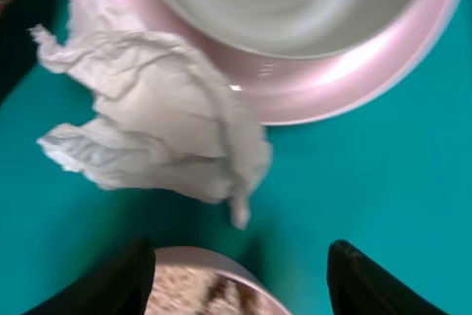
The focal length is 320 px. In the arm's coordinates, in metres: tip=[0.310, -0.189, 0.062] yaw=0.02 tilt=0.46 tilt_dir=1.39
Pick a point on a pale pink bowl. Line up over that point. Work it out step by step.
Pale pink bowl: pixel (190, 257)
Where the gripper would land: (228, 209)
Error right in the image ≈ -0.018 m
Error up in the image ≈ -0.021 m
Image right, in the arm's axes = (cos(yaw), sin(yaw)) = (cos(0.02), sin(0.02)) = (1.000, 0.020)
Image up, in the arm's axes = (-sin(yaw), cos(yaw)) = (-0.020, 1.000)
Move = error right · image right + error up · image up = -0.018 · (1.000, 0.020) + (-0.021) · (-0.020, 1.000) = (-0.018, -0.021) m
Target = tip + move = (0.310, -0.189) + (-0.018, -0.021) = (0.292, -0.210) m
Distance to move = √((-0.018)² + (-0.021)²) = 0.028 m
Lined up to begin with (within 0.02 m)? 0.028 ≥ 0.02, so no
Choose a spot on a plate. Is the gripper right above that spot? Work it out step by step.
Plate: pixel (298, 91)
Where the gripper would land: (228, 209)
Error right in the image ≈ 0.032 m
Error up in the image ≈ 0.057 m
Image right, in the arm's axes = (cos(yaw), sin(yaw)) = (cos(0.02), sin(0.02)) = (1.000, 0.020)
Image up, in the arm's axes = (-sin(yaw), cos(yaw)) = (-0.020, 1.000)
Move = error right · image right + error up · image up = 0.032 · (1.000, 0.020) + 0.057 · (-0.020, 1.000) = (0.031, 0.058) m
Target = tip + move = (0.310, -0.189) + (0.031, 0.058) = (0.341, -0.131) m
Distance to move = √(0.031² + 0.058²) = 0.066 m
Lined up (within 0.02 m)? 0.066 ≥ 0.02, so no
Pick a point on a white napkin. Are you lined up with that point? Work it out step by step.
White napkin: pixel (174, 137)
Where the gripper would land: (228, 209)
Error right in the image ≈ -0.023 m
Error up in the image ≈ 0.034 m
Image right, in the arm's axes = (cos(yaw), sin(yaw)) = (cos(0.02), sin(0.02)) = (1.000, 0.020)
Image up, in the arm's axes = (-sin(yaw), cos(yaw)) = (-0.020, 1.000)
Move = error right · image right + error up · image up = -0.023 · (1.000, 0.020) + 0.034 · (-0.020, 1.000) = (-0.024, 0.034) m
Target = tip + move = (0.310, -0.189) + (-0.024, 0.034) = (0.286, -0.155) m
Distance to move = √((-0.024)² + 0.034²) = 0.042 m
Lined up (within 0.02 m)? 0.042 ≥ 0.02, so no
